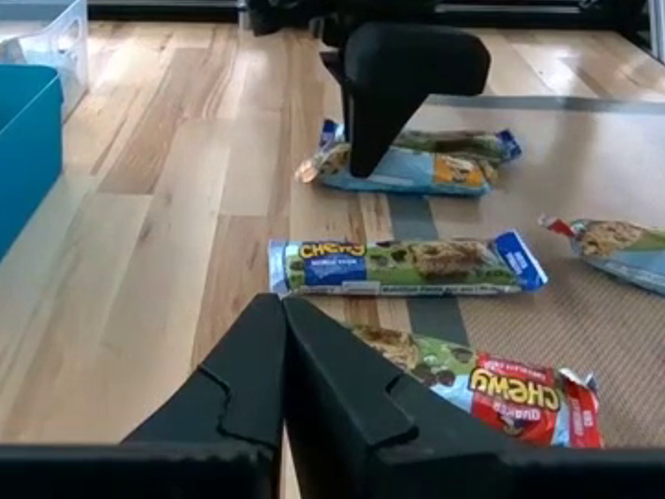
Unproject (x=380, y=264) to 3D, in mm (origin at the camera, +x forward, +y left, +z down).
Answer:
(312, -23, 7)

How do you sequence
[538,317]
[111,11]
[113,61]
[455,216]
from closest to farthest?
[538,317] < [455,216] < [113,61] < [111,11]

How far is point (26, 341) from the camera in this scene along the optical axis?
0.270 m

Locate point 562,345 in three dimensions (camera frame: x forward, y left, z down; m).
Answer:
(0.305, -0.107, 0.045)

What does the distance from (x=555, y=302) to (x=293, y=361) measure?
271 mm

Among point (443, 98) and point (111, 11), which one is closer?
point (443, 98)

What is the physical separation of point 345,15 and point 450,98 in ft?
0.789

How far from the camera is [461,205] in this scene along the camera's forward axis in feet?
1.316

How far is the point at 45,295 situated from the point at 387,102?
213 mm

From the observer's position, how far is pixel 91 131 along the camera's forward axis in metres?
0.446

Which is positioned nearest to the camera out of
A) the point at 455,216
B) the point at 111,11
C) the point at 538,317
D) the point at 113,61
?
the point at 538,317

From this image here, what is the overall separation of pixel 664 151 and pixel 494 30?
30.2cm

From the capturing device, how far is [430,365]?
0.259 m

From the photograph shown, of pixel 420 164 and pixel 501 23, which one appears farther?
pixel 501 23

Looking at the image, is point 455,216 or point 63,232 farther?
point 455,216

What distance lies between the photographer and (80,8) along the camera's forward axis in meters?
0.481

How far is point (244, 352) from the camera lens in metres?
0.078

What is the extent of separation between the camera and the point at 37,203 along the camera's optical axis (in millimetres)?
354

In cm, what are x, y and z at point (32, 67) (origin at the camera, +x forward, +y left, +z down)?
(36.6, 19.9, -12.2)

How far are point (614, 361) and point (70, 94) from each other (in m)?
0.434

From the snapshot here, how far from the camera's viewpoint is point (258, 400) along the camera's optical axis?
0.066 meters

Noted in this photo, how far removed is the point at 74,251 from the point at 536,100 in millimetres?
417

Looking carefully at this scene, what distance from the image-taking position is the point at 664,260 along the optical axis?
0.329 metres
